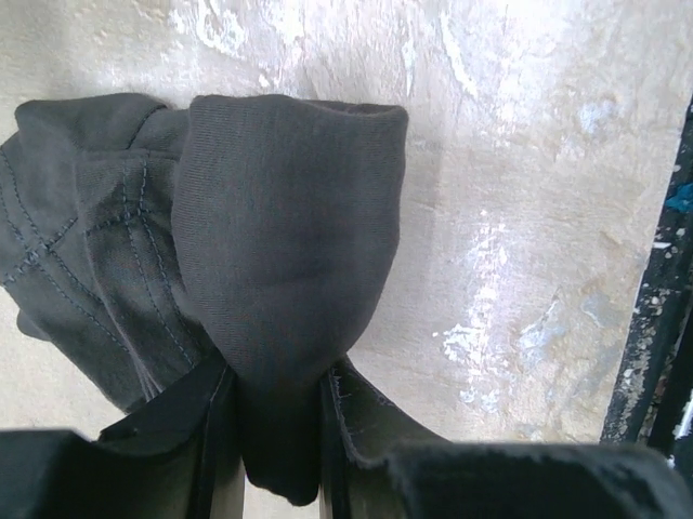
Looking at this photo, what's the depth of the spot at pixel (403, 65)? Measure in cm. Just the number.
12.7

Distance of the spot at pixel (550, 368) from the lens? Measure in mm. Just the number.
158

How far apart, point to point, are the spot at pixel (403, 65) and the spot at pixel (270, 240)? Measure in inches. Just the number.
2.5

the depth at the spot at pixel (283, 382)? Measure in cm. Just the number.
10.4

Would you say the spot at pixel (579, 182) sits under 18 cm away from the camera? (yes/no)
yes

